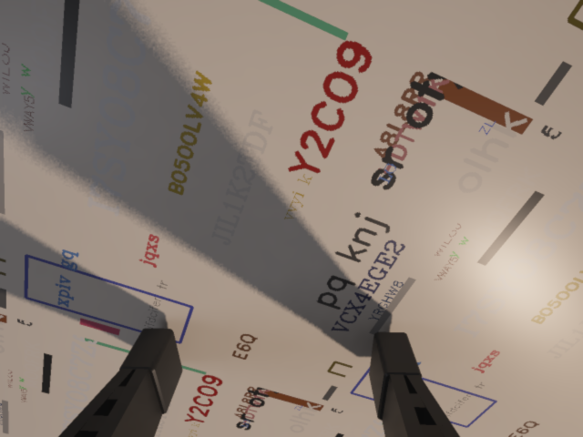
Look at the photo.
- further back: point <320, 46> or point <467, 410>: point <467, 410>
- viewer distance to point <218, 332>: 107 mm
- point <320, 46> distance from point <218, 332>: 87 mm
- camera-to-point <98, 87> distance: 73 mm
- spatial distance point <467, 410> to point <435, 215>: 84 mm
